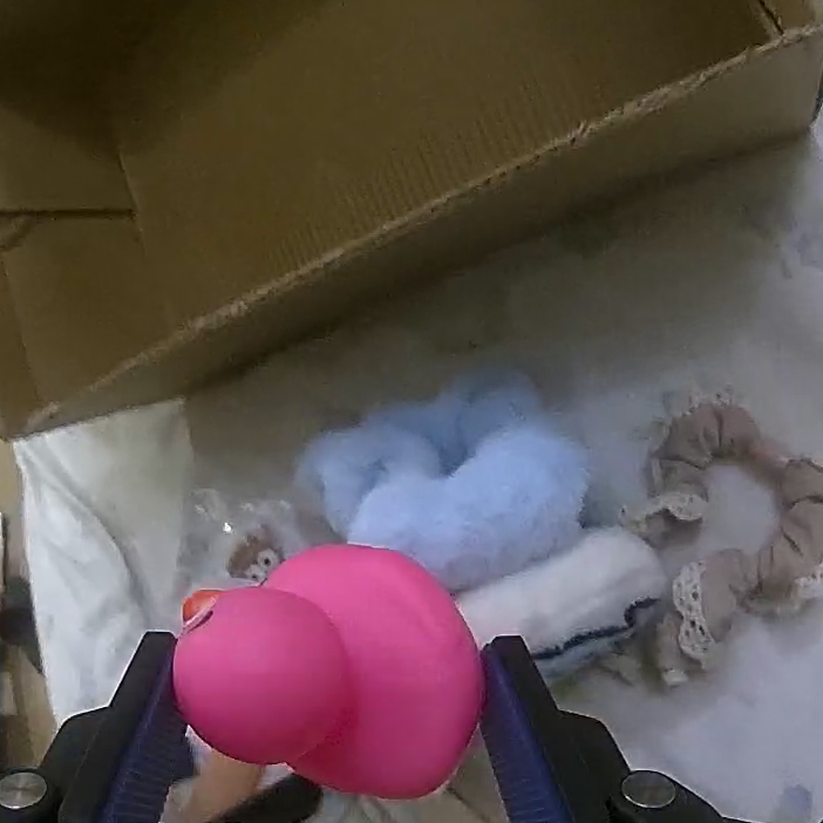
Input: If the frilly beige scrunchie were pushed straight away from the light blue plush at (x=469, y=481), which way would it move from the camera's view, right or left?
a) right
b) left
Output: a
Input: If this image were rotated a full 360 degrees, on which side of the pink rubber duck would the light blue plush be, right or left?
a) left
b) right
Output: b
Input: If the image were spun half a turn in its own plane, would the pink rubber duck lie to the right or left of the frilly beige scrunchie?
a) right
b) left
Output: a
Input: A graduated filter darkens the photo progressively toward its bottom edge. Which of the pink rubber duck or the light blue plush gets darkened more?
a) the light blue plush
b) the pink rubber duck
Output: b
